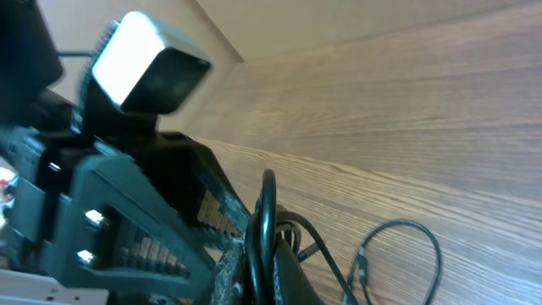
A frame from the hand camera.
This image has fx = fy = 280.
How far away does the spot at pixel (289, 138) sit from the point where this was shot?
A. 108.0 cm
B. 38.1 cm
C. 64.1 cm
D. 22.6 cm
C
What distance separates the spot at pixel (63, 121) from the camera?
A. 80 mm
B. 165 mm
B
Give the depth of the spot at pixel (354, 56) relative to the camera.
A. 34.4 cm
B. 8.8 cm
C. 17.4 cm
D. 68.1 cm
D
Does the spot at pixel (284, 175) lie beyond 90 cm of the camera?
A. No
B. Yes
A
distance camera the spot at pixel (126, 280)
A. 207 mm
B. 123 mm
B
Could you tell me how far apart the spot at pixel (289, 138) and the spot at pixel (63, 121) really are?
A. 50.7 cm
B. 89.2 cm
A
